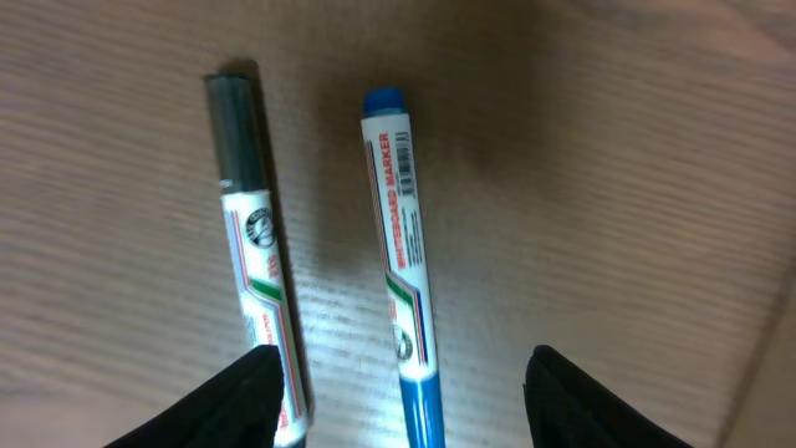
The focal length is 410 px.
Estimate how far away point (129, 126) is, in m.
0.141
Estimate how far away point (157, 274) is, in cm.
15.0
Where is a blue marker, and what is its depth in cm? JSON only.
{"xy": [401, 249], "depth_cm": 13.5}
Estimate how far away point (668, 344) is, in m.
0.161
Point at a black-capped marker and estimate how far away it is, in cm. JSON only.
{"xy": [254, 260], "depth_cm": 13.5}
